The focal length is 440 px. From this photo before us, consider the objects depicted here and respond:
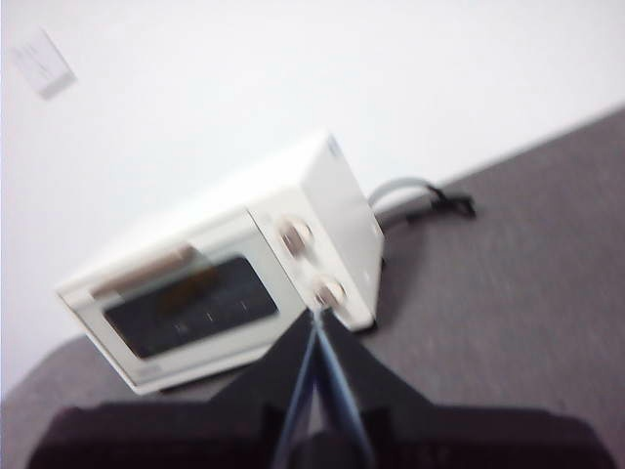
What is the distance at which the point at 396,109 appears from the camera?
2.533 feet

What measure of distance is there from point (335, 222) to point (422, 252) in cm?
19.5

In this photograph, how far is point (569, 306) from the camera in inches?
16.20

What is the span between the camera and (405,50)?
72.5 centimetres

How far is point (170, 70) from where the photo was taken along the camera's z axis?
77.4 centimetres

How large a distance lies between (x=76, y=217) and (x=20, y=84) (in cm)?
27.4

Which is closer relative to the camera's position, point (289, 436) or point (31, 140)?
point (289, 436)

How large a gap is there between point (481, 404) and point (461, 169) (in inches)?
21.02

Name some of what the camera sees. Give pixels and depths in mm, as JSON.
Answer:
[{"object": "oven", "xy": [235, 275], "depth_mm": 494}]

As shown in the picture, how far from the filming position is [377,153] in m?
0.81

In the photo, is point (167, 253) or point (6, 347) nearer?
point (167, 253)

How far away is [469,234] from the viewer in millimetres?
613

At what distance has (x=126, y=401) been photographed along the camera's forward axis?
666 mm

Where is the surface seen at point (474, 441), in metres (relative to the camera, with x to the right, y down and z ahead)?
(0.019, 0.025, 0.053)

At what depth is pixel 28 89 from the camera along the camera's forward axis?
2.653 feet

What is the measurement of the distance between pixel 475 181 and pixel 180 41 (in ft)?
1.83

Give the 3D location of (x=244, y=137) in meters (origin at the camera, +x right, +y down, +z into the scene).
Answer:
(-0.141, -0.179, 0.821)

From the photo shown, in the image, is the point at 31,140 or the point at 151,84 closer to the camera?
the point at 151,84
